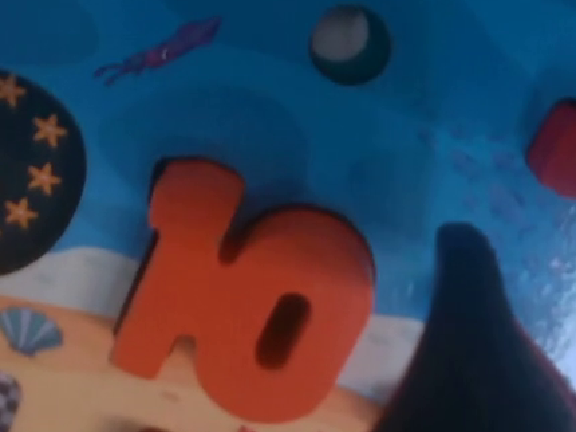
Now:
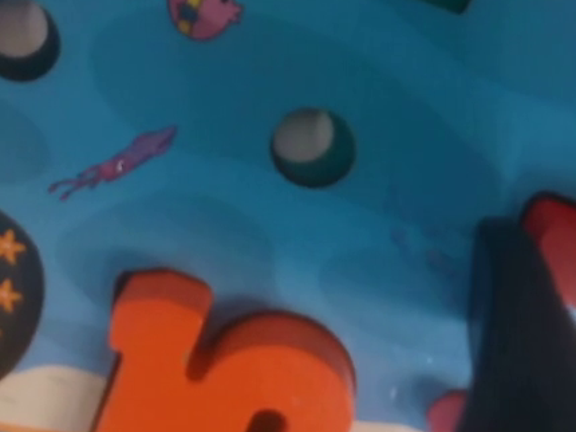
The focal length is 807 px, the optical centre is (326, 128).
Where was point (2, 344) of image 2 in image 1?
[39, 226]
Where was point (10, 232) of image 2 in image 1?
[53, 116]
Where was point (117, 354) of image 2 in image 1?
[153, 234]
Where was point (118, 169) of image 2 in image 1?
[162, 57]
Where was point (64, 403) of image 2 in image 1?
[97, 284]
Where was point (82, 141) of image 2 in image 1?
[129, 28]
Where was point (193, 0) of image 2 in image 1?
out of view
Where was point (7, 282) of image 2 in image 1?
[48, 165]
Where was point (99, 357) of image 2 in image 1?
[134, 241]
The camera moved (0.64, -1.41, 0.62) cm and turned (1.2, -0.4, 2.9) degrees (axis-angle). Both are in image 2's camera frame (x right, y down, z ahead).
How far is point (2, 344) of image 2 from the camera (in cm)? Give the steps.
Same point in image 1: (39, 226)
Lens distortion: small
With the camera's turn undone = (39, 226) rotated by (-1.2, 0.4, -2.9) degrees = (50, 257)
Shift in y = 257 - 344 = -87 px
Pixels from centre = 257 - 128 = 129 px
Depth = (focal length × move down - pixels from centre × move ahead) / shift = (807 × (-1.41) - 129 × 0.62) / (-87) = (-1137.87 - 79.98) / (-87) = -1217.85 / (-87) = 14.0 cm
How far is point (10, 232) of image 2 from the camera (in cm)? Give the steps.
Same point in image 1: (53, 116)
Lens distortion: small
With the camera's turn undone = (53, 116) rotated by (-1.2, 0.4, -2.9) degrees = (59, 147)
Shift in y = 147 - 232 = -85 px
Pixels from centre = 147 - 128 = 19 px
Depth = (focal length × move down - pixels from centre × move ahead) / shift = (807 × (-1.41) - 19 × 0.62) / (-85) = (-1137.87 - 11.78) / (-85) = -1149.65 / (-85) = 13.5 cm
